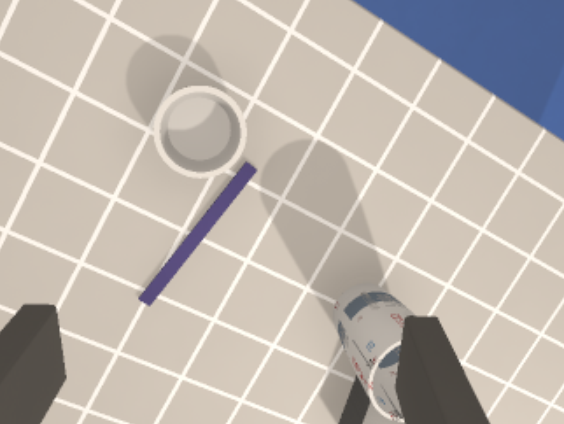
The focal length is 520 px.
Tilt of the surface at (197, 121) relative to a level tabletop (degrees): 0°
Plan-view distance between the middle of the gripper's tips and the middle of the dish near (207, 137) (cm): 2.0 centimeters
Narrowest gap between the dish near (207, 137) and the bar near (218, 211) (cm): 1.4 centimeters
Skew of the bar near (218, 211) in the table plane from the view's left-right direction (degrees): 51°
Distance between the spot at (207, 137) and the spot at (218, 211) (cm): 5.5 centimeters
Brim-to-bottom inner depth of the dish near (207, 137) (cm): 2.3 centimeters
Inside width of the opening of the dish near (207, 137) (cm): 5.3 centimeters
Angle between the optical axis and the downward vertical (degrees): 18°
